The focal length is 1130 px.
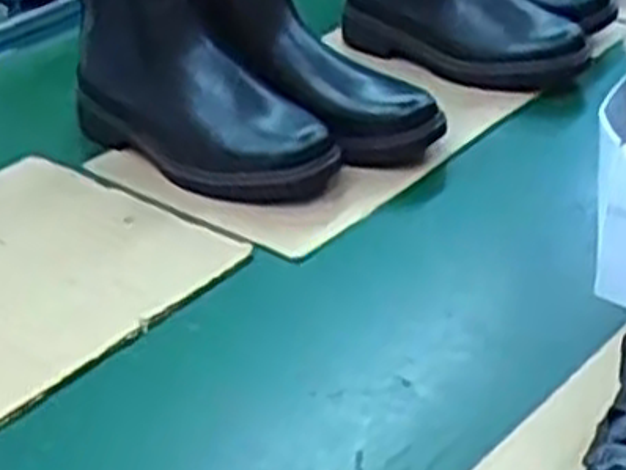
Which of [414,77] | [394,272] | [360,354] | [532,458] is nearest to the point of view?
[532,458]

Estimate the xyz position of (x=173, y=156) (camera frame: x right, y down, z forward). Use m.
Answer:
(-0.113, -0.064, 0.916)

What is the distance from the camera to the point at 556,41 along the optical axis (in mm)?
1021

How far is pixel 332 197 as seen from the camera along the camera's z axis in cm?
90.8

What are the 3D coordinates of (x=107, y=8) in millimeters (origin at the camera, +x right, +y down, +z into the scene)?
(-167, -185, 920)

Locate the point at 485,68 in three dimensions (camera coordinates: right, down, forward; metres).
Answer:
(0.156, -0.151, 1.019)

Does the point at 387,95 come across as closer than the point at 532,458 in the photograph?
No

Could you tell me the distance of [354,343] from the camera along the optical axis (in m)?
0.716

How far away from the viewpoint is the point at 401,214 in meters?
0.853

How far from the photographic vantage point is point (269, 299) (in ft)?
2.490

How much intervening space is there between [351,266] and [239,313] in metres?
0.090

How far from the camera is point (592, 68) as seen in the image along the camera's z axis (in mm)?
1056

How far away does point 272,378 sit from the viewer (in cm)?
69.5

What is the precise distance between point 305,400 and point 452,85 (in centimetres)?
44.3

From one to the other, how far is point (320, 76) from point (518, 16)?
22.1 centimetres

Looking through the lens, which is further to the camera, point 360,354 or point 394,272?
point 394,272

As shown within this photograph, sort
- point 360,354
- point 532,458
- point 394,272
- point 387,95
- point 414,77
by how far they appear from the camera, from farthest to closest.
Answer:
point 414,77 → point 387,95 → point 394,272 → point 360,354 → point 532,458

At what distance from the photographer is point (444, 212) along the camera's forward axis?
0.853 metres

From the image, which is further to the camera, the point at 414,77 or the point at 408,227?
the point at 414,77

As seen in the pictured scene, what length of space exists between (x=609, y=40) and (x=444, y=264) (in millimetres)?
419

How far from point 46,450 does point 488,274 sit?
33.0 centimetres

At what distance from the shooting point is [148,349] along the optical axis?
2.309 ft

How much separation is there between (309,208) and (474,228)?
125mm
